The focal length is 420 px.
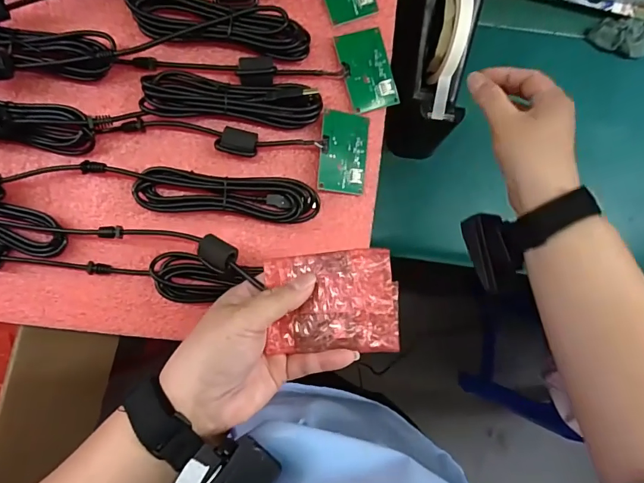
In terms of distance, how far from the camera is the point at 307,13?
0.38 m

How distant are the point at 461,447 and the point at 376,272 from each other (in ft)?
4.08

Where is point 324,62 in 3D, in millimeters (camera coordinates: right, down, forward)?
(1, -159, 376)

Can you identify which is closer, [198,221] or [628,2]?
[198,221]

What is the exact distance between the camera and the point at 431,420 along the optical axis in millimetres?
1326

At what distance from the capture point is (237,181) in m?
0.35

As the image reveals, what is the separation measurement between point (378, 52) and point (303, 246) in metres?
0.19

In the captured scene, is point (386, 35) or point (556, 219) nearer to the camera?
point (556, 219)

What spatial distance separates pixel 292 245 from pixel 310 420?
0.15 m

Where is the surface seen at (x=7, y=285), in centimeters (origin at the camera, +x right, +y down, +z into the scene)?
(-27.4, 3.9, 34.2)

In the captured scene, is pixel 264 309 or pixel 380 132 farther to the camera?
pixel 380 132

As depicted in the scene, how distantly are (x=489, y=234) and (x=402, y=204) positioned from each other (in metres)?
0.25

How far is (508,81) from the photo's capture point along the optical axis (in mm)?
397

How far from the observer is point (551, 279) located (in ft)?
1.12

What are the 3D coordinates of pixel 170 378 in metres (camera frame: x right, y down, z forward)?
(-0.096, 0.086, 0.257)

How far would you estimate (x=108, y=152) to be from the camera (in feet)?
1.15

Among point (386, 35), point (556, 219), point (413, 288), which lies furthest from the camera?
point (413, 288)

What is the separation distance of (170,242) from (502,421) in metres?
1.27

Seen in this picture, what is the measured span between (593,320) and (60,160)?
438 millimetres

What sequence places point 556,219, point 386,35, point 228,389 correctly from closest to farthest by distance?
point 228,389
point 556,219
point 386,35

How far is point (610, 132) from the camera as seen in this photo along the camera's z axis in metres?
0.57

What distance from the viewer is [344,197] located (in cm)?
38.4

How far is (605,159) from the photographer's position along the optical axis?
0.58 metres
